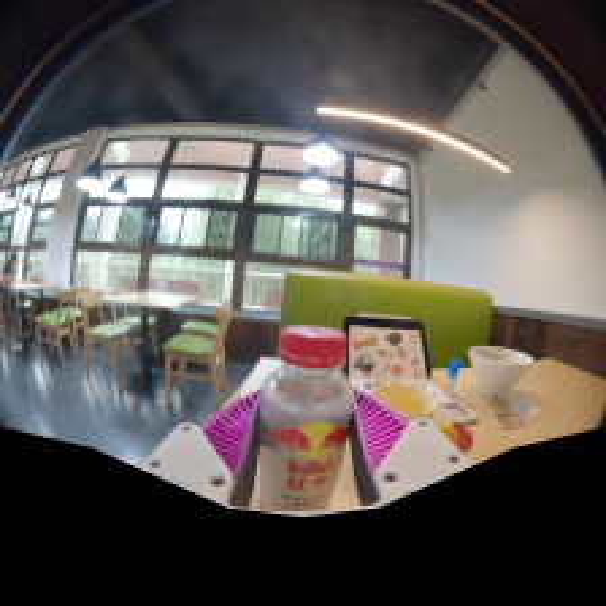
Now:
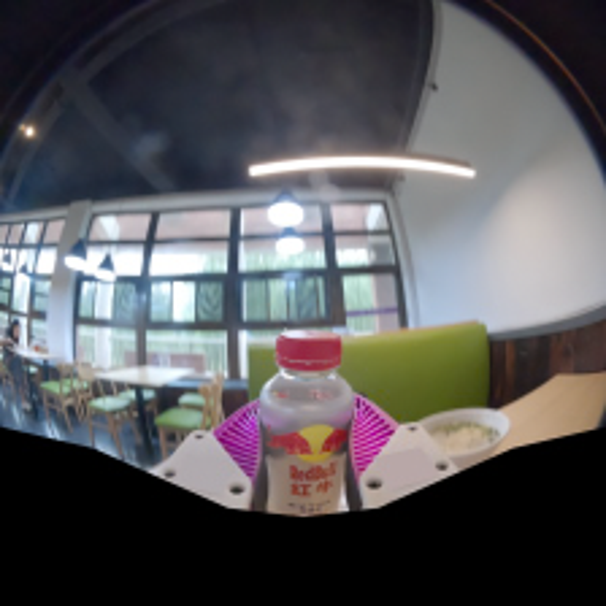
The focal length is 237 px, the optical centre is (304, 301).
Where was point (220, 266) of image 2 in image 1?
[236, 196]
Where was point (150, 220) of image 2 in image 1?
[168, 145]
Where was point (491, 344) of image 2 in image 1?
[494, 316]
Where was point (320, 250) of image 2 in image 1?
[339, 196]
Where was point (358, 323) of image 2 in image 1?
[364, 271]
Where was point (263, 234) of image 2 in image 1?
[285, 171]
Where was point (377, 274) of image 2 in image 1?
[389, 230]
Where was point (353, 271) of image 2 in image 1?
[366, 222]
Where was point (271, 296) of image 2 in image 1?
[284, 232]
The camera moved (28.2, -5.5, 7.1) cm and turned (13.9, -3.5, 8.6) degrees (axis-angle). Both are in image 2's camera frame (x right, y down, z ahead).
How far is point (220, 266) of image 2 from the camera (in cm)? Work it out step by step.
Match in image 1: (236, 196)
Lens distortion: too large to triangulate
Depth by eye ≈ 303.6 cm
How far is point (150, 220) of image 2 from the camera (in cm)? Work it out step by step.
Match in image 1: (168, 145)
Lens distortion: too large to triangulate
Depth by eye ≈ 289.0 cm
